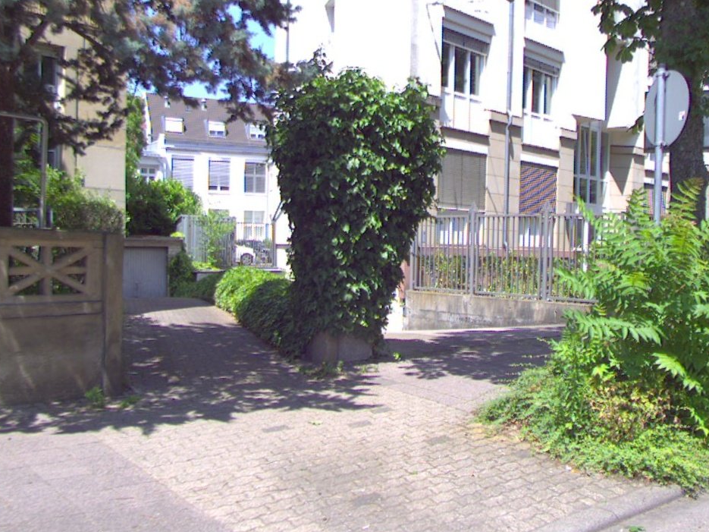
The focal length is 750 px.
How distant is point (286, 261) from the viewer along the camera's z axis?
894 centimetres

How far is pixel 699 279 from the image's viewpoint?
5.98 m

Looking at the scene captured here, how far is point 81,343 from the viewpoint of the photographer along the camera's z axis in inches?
254

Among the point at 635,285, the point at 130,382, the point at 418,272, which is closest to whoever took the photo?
the point at 635,285

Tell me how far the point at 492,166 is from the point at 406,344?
11584mm

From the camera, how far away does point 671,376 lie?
5.69 metres

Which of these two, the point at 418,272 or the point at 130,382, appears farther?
the point at 418,272

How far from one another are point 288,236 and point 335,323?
1167 millimetres

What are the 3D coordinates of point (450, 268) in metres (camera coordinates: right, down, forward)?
(2.30, 0.05, 17.93)

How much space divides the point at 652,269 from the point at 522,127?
17.1m

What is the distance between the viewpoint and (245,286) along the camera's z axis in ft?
43.1

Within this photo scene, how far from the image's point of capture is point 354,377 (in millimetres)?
7814

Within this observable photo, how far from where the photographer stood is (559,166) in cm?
2332

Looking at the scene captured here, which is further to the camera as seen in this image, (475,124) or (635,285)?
(475,124)

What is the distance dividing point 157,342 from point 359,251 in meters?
3.22

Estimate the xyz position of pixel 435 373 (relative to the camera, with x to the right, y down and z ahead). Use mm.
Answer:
(883, 1123, 8211)

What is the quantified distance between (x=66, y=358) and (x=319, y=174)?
3094 mm

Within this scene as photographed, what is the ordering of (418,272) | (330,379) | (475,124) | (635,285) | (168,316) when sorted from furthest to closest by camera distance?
(475,124), (418,272), (168,316), (330,379), (635,285)

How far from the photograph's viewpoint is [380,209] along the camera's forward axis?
8.28 meters

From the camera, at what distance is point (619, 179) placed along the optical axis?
2682cm

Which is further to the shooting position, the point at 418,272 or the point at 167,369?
the point at 418,272

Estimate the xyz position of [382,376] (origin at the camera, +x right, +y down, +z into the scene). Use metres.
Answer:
(0.29, 1.11, 7.95)

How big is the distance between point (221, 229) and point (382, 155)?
22895mm
